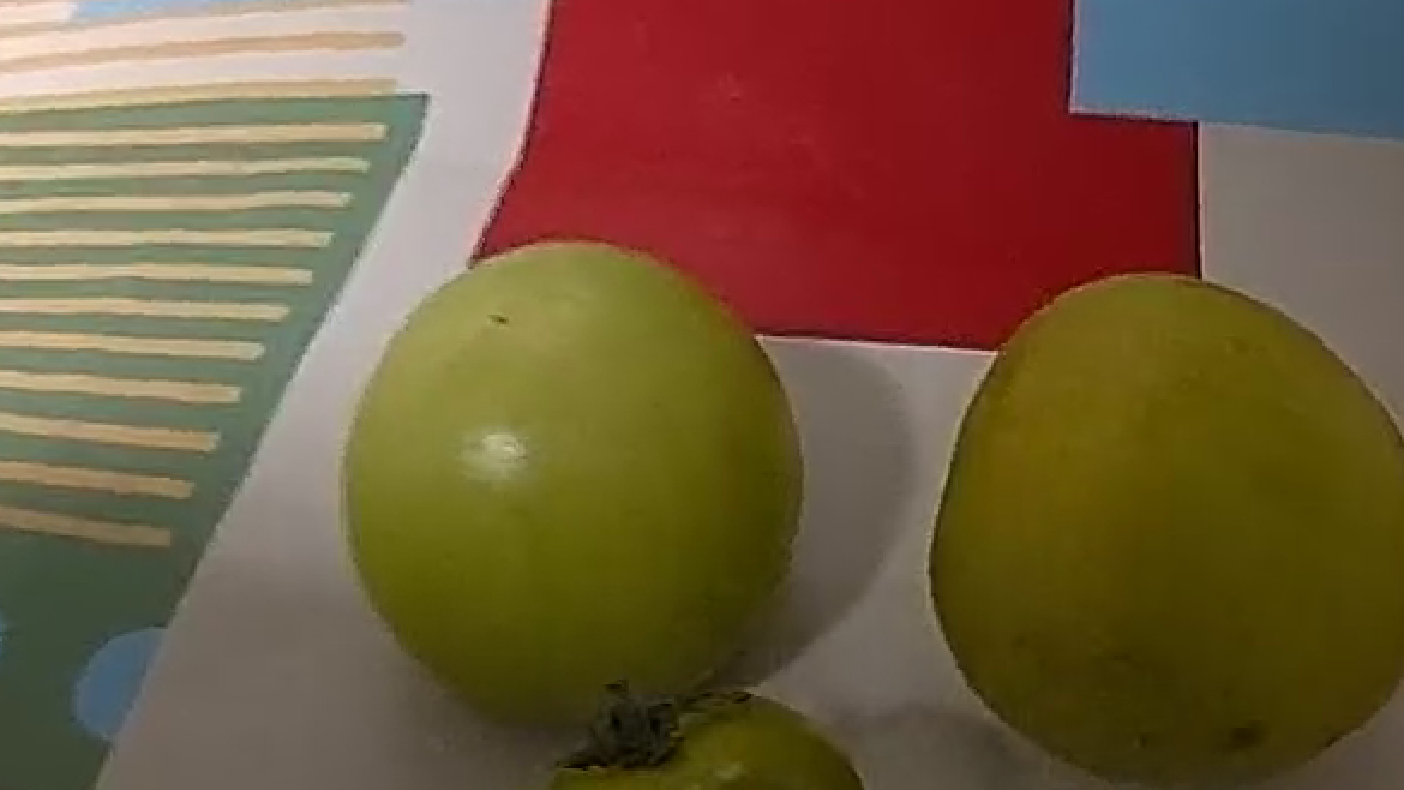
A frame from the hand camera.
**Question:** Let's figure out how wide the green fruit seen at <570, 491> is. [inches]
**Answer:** 1.8in.

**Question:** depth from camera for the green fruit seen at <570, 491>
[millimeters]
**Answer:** 138mm.

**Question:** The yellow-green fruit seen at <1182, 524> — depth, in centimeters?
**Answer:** 11.8cm.

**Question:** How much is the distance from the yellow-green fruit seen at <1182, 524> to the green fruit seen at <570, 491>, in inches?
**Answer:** 2.2in.

